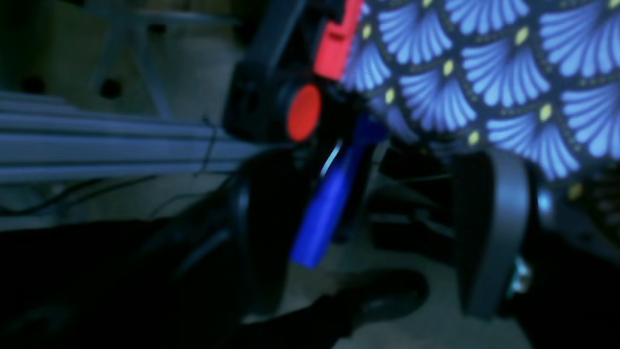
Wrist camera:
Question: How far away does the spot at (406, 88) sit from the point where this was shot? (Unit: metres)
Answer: Roughly 0.160 m

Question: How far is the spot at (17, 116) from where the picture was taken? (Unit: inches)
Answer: Roughly 14.5 in

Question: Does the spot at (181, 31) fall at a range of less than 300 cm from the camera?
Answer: Yes

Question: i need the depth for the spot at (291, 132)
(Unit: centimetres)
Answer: Roughly 15.6 cm

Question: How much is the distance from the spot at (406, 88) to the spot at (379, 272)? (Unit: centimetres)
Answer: Roughly 89.9 cm

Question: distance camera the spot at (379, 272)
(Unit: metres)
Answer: Roughly 1.002 m

